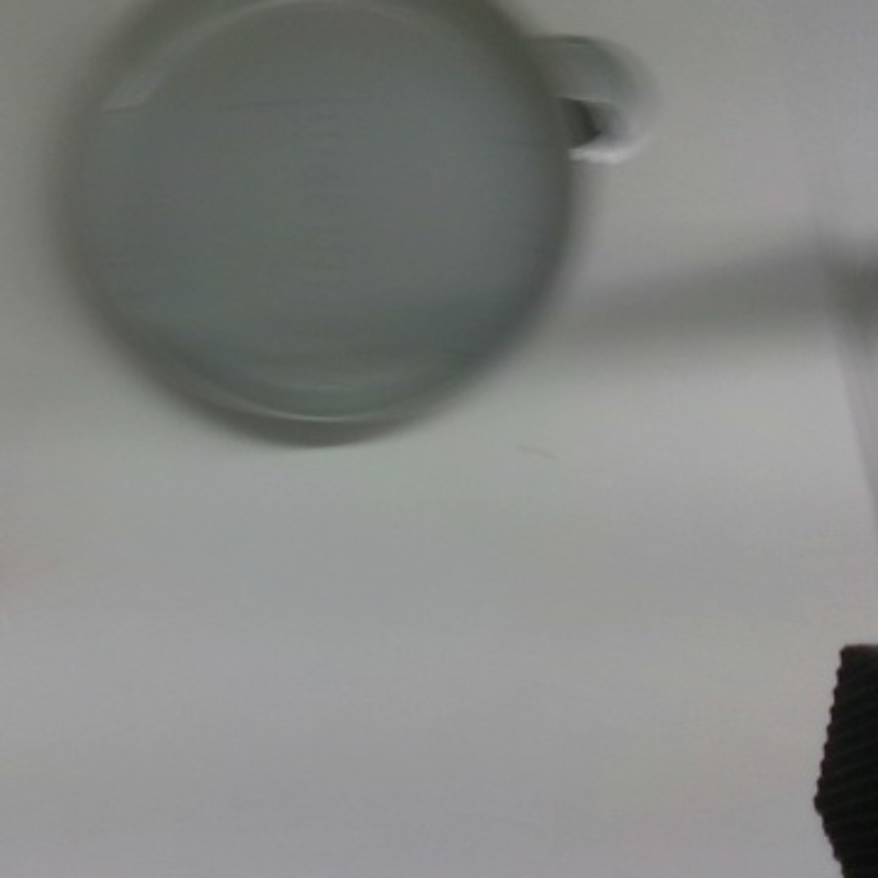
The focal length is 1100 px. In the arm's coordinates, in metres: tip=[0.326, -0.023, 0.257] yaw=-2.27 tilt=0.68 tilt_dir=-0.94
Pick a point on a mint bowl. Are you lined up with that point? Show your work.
Mint bowl: at (318, 208)
Where the gripper would land if it went straight down: (205, 778)
Gap right in the image ≈ 0.033 m
Gap up in the image ≈ 0.202 m
Image right, in the arm's axes = (cos(yaw), sin(yaw)) = (cos(-2.27), sin(-2.27)) = (-0.644, -0.765)
Image up, in the arm's axes = (-sin(yaw), cos(yaw)) = (0.765, -0.644)
Move = gap right × image right + gap up × image up = 0.033 × (-0.644, -0.765) + 0.202 × (0.765, -0.644) = (0.133, -0.155) m
Goal = tip + move = (0.326, -0.023) + (0.133, -0.155) = (0.459, -0.178) m
Distance to move = √(0.133² + (-0.155)²) = 0.204 m
Lined up (within 0.02 m)? 0.204 ≥ 0.02, so no
